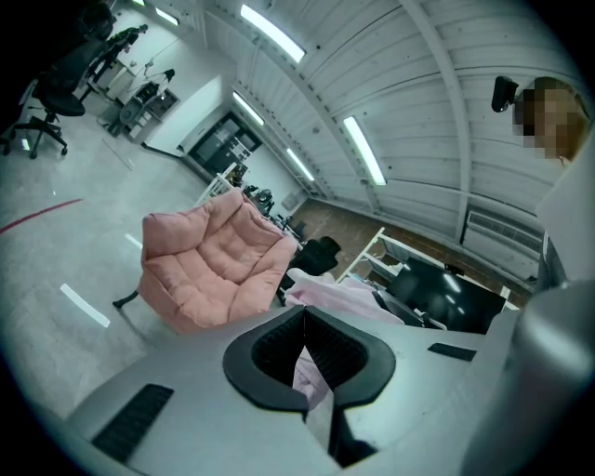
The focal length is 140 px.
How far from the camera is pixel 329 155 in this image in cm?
326.6

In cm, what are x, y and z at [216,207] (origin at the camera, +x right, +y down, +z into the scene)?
(-51.8, -18.2, 78.2)

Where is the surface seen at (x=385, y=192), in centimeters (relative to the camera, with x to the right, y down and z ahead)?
(190.8, -100.7, 284.5)

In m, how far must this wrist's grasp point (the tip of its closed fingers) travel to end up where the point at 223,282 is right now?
0.79

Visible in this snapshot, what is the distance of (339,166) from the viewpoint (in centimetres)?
335.6

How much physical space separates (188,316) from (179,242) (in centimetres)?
32.7

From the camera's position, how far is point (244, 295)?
59.3 cm

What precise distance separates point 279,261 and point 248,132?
19.512 feet

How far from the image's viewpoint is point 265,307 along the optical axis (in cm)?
55.2

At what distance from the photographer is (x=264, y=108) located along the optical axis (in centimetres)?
318.2

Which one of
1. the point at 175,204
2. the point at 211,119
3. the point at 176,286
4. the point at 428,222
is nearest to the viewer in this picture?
the point at 176,286

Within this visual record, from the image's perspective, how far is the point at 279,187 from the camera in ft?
16.68

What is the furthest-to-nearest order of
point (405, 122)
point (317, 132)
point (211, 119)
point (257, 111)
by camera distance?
point (211, 119)
point (257, 111)
point (317, 132)
point (405, 122)

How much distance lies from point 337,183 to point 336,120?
7.083 feet

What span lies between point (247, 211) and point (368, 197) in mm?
3062

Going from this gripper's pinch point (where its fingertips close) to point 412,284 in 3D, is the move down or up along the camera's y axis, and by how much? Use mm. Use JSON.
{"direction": "down", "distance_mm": 519}

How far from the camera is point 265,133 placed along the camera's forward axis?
13.388ft

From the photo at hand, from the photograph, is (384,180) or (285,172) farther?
(285,172)

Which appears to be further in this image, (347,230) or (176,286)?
(347,230)

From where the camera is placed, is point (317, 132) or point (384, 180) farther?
point (317, 132)

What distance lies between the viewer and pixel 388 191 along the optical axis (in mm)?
2746

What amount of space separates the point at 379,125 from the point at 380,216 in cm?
211.8

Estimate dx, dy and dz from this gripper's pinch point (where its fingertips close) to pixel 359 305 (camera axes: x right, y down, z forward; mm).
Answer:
(51, 15, 18)

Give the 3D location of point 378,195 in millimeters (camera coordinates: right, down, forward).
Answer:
(1900, -1019, 3123)

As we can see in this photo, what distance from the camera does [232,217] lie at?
0.92 m

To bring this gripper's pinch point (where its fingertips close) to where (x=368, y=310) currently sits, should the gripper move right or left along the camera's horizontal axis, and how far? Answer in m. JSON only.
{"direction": "right", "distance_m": 0.059}

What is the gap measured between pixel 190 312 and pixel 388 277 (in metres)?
2.56
